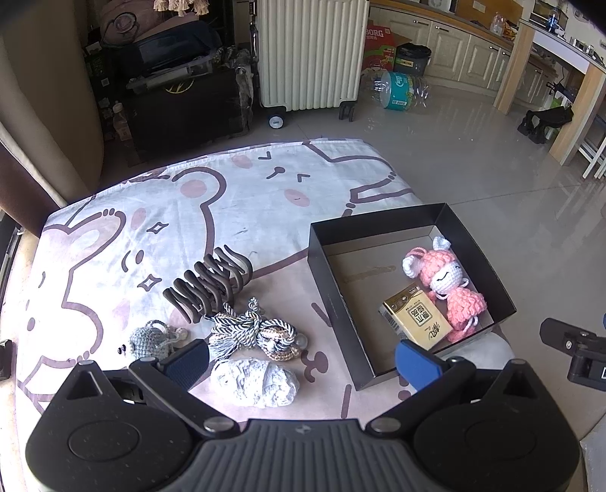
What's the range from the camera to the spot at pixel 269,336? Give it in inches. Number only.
10.6
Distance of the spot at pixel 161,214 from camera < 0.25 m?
No
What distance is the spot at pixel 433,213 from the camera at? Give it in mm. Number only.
355
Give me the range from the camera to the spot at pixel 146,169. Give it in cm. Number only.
72.5
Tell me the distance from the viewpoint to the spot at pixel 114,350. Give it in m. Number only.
0.285
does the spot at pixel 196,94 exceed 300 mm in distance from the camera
Yes
